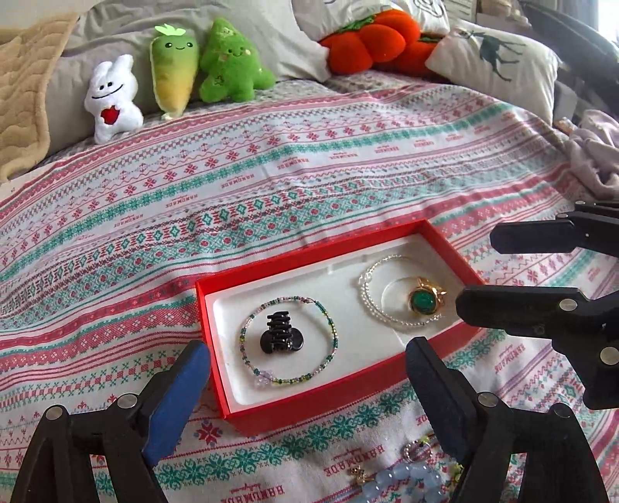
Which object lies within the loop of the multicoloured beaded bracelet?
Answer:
A black claw-style hair clip lies within the loop of the multicoloured beaded bracelet.
Estimate the camera's range to the spot at (344,154).
Answer:
About 0.362 m.
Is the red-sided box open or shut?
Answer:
It is open.
Judge whether the spot at (94,118) lies more than 0.2 m away from the camera. Yes or no?
Answer:
Yes.
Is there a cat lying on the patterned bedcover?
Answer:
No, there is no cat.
In terms of depth, which comes first from the camera: the spot at (199,107) or the red box at (310,402)?
Answer:
The red box at (310,402).
